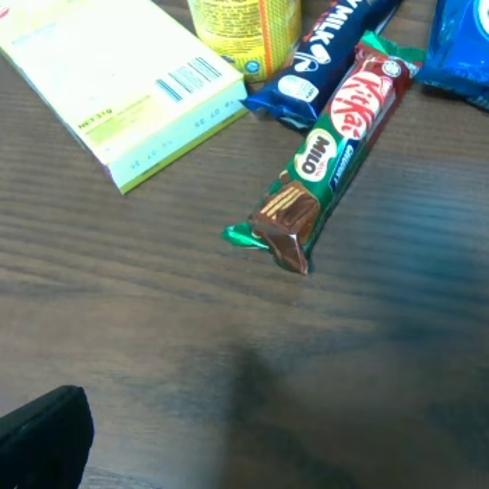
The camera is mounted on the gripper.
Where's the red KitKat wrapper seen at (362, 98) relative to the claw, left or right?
The red KitKat wrapper seen at (362, 98)? right.
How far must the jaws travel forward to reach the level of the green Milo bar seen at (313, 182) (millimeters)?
About 113 mm.
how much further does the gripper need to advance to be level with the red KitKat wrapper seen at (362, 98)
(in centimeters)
14.8 cm along the approach axis.
